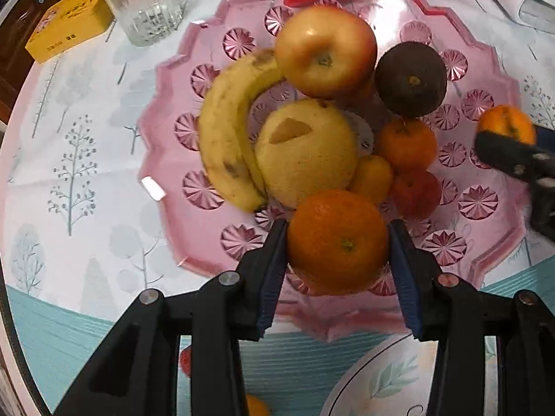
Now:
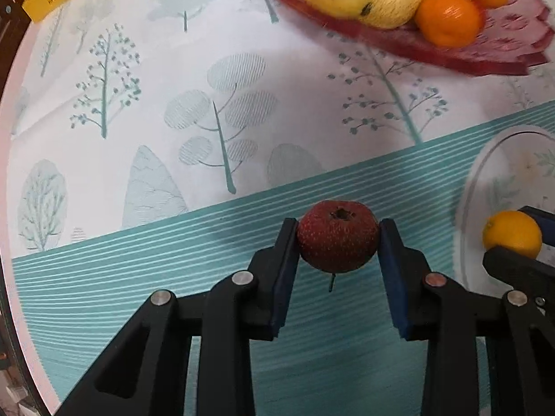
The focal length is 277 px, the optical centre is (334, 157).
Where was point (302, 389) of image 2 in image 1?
out of view
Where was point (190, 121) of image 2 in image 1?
[125, 254]
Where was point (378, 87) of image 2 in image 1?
hidden
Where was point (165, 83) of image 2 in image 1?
[111, 208]
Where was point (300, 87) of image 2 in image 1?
hidden
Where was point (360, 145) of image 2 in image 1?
hidden
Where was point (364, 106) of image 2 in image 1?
hidden
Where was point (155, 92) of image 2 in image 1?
[104, 214]
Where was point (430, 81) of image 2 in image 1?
hidden
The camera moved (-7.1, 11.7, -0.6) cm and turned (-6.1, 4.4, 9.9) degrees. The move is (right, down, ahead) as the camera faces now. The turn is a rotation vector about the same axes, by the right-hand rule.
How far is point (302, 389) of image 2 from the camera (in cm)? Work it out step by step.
Same point in image 1: out of view, so can't triangulate
Depth ≈ 12.9 cm
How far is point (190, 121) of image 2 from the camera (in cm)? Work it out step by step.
Same point in image 1: (125, 254)
Lens distortion: too large to triangulate
Depth ≈ 17.3 cm
